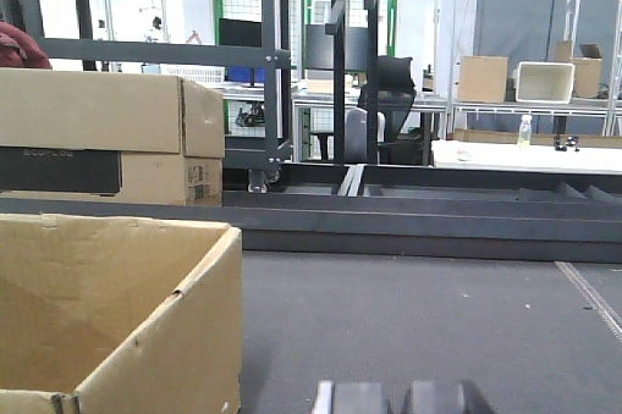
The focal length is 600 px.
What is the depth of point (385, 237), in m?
1.050
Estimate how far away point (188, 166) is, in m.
1.093
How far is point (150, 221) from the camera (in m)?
0.552
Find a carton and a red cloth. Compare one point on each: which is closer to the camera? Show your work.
Carton: at (88, 137), depth ≈ 106.5 cm
Red cloth: at (20, 51), depth ≈ 117.9 cm
Comparison: 106.5 < 117.9
Answer: carton
